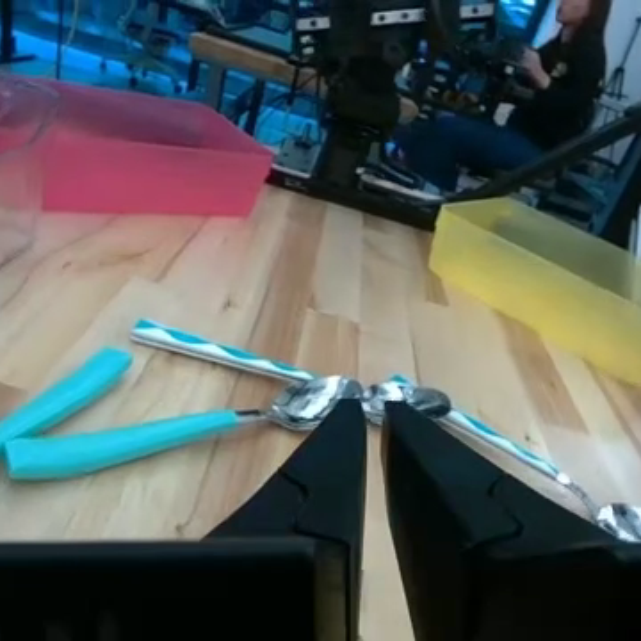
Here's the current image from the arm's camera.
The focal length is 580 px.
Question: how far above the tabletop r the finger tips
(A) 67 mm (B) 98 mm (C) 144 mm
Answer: C

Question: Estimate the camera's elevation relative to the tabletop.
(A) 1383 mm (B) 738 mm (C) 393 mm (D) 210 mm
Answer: D

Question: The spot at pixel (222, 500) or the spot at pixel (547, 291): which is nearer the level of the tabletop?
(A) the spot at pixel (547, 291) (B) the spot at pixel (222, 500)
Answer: B

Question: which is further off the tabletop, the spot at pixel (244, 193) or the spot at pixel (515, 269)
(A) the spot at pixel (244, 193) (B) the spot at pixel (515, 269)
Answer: B

